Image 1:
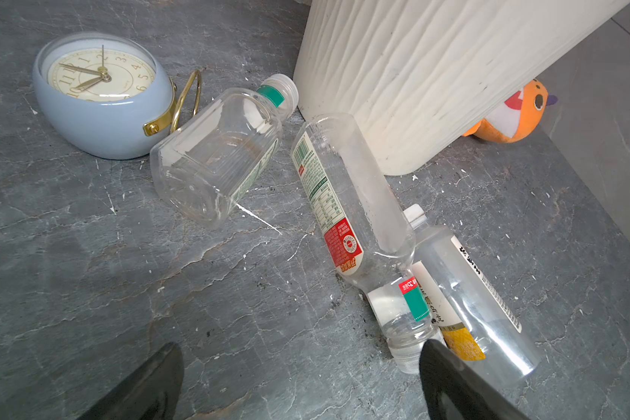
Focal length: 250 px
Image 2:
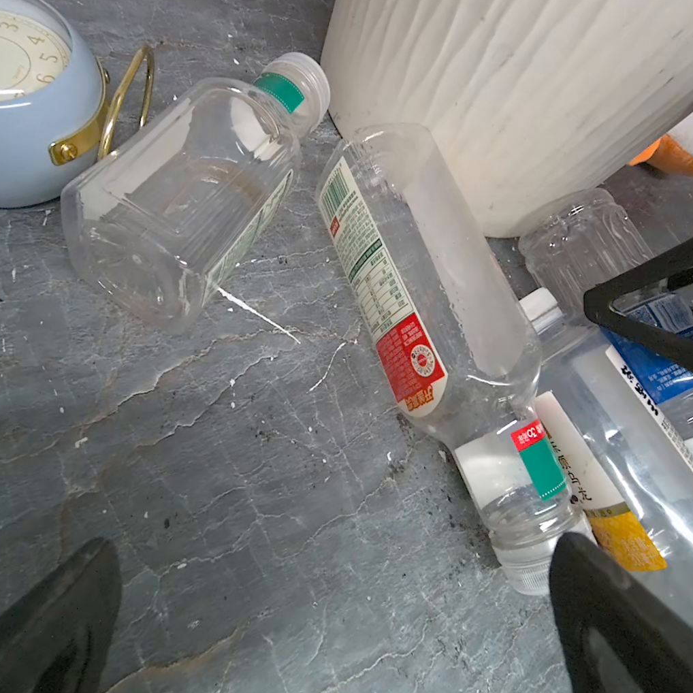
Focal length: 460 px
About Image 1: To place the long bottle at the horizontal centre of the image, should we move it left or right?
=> Right
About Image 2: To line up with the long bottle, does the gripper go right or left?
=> Right
